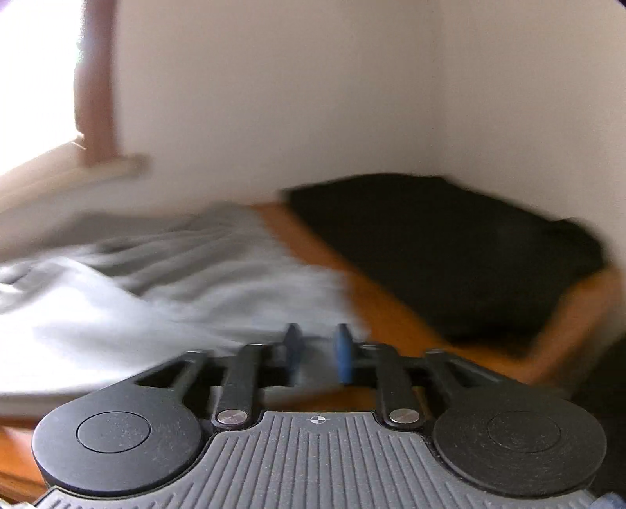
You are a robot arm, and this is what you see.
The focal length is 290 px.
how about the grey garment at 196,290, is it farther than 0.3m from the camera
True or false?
false
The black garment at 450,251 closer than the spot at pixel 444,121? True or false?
true
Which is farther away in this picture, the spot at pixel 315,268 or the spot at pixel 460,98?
the spot at pixel 460,98
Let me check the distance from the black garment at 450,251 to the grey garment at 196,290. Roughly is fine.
about 0.23m
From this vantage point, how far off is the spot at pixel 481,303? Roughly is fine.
about 0.20m
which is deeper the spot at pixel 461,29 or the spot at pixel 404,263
the spot at pixel 461,29
